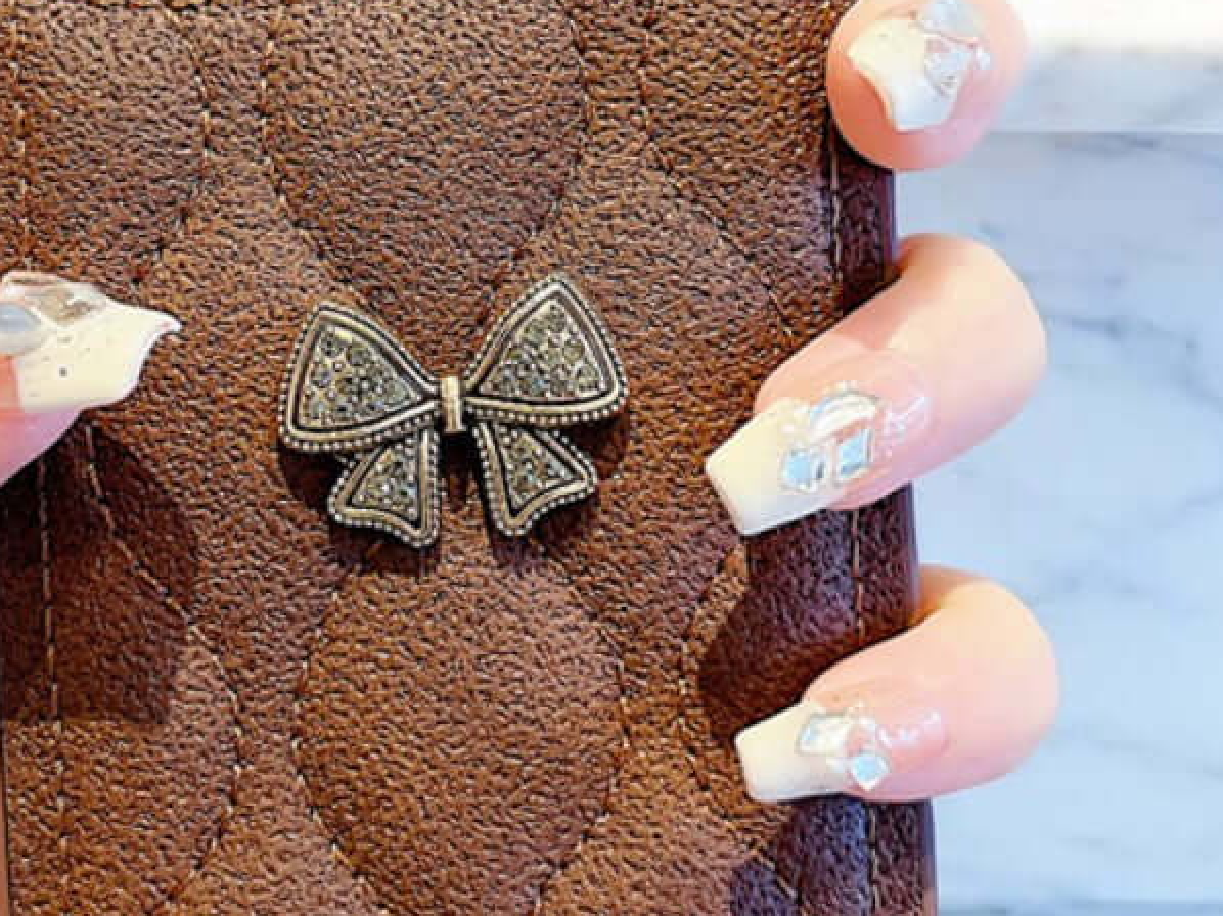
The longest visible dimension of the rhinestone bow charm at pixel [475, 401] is 2.8 centimetres.
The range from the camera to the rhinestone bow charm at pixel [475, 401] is 23.7 centimetres.
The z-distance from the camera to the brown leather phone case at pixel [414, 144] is 23.9 centimetres.
